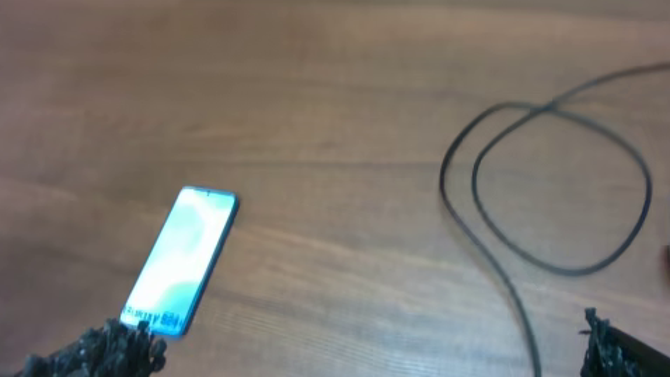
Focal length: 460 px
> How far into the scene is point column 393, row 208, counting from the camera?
About 48.2 centimetres
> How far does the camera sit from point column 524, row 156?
About 48.1 centimetres
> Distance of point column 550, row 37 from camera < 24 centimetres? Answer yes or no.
No
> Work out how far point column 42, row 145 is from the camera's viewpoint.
About 63.8 centimetres
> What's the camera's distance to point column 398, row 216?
About 47.6 centimetres
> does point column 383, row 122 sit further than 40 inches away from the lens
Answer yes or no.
No
